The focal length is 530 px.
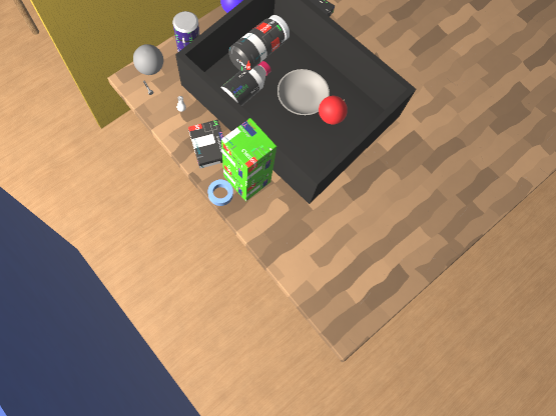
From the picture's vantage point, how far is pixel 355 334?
1054 mm

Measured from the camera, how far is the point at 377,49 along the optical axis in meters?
1.261

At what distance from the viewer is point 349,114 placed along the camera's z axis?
47.22 inches

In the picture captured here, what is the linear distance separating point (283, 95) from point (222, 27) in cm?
19.6

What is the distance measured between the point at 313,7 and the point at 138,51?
15.32 inches

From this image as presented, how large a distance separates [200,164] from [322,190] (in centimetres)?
26.2

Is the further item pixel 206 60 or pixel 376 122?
pixel 206 60

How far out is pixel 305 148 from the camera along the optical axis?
45.90 inches

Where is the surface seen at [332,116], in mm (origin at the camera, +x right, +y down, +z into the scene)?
(114, -194, 1125)

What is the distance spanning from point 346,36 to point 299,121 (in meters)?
0.205

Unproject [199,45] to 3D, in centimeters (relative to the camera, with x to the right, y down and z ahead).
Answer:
(-16.3, -34.1, 110.3)

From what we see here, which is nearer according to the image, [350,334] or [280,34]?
[350,334]

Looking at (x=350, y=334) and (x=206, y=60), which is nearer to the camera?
(x=350, y=334)

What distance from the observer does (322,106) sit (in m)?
1.132

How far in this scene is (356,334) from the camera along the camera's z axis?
1054 mm

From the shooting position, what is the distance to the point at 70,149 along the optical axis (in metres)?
1.986

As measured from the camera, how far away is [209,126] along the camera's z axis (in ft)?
3.735
